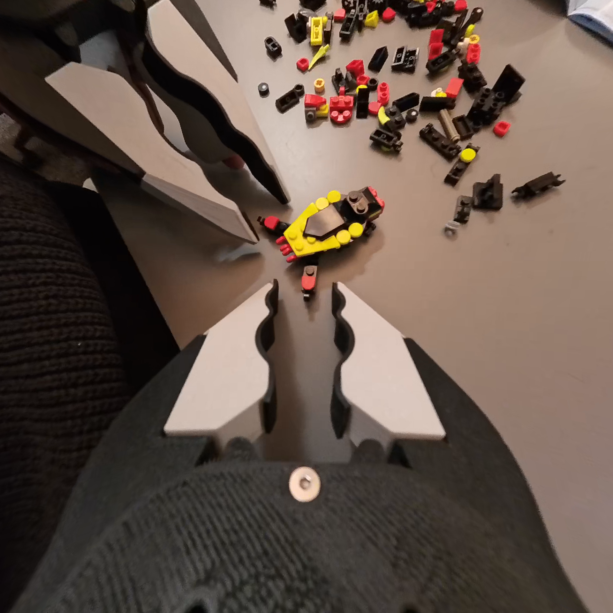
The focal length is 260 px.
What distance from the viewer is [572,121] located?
164 mm

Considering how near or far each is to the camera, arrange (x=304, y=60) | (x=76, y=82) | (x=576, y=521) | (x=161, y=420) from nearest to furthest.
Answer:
(x=161, y=420)
(x=76, y=82)
(x=576, y=521)
(x=304, y=60)

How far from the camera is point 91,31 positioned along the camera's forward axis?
4.37 inches

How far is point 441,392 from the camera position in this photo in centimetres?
7.3

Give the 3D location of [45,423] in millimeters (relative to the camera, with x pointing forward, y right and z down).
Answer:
(107, -108, 49)

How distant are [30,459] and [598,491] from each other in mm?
258

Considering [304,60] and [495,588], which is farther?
[304,60]

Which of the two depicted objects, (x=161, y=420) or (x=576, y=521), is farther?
(x=576, y=521)

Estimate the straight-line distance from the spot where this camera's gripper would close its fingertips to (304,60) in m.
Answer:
0.173

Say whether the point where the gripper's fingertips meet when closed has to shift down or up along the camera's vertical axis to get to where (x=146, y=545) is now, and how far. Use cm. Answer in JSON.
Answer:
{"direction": "down", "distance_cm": 5.4}

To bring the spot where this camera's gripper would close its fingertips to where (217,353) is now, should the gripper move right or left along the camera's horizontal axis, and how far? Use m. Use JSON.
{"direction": "left", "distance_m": 0.029}

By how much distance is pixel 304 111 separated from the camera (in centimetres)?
17.7

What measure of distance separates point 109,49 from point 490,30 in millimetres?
244

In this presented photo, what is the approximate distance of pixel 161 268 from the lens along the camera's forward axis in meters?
0.174

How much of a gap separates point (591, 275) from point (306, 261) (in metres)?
0.162

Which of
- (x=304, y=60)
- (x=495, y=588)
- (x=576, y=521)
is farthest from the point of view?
(x=304, y=60)

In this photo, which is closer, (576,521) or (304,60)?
(576,521)

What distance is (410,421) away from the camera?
6.5 cm

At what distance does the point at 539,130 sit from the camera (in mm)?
165

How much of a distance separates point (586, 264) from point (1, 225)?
29.6cm

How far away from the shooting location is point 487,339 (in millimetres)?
145

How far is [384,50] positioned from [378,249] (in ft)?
0.484

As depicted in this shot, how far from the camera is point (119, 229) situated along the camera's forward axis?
0.183 metres

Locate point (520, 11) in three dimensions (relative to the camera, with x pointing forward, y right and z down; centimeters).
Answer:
(18.3, 15.2, -20.9)

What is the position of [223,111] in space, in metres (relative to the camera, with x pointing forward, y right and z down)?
(0.133, -0.043, -0.100)

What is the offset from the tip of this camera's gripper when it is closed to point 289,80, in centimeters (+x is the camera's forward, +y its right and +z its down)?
(4.0, -1.3, -15.5)

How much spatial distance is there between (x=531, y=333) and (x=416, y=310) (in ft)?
0.205
